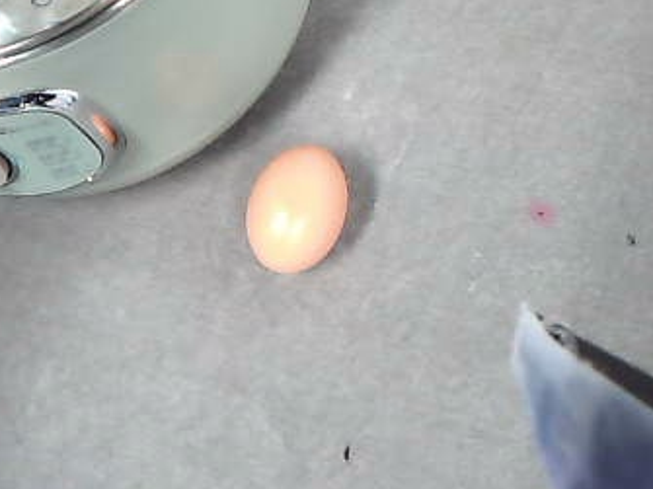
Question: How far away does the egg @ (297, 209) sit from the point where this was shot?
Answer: The egg @ (297, 209) sits about 0.37 m away.

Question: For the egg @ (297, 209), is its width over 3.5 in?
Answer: No

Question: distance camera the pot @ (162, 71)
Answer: Roughly 0.35 m from the viewpoint.

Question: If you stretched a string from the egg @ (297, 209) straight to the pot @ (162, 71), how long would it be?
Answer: Around 0.08 m, point to point.

